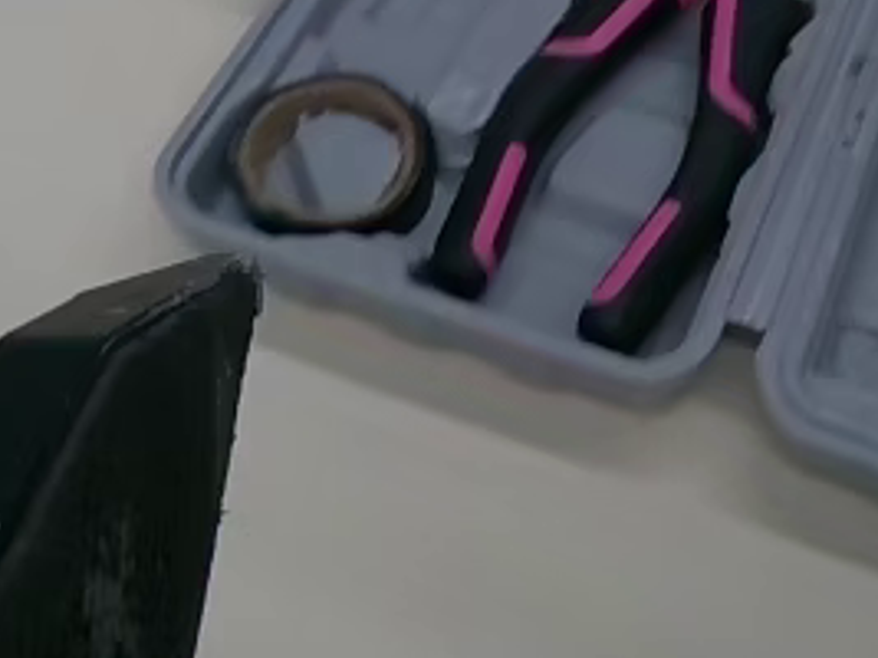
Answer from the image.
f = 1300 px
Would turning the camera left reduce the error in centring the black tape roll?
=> yes
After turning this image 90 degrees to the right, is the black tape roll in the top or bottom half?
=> top
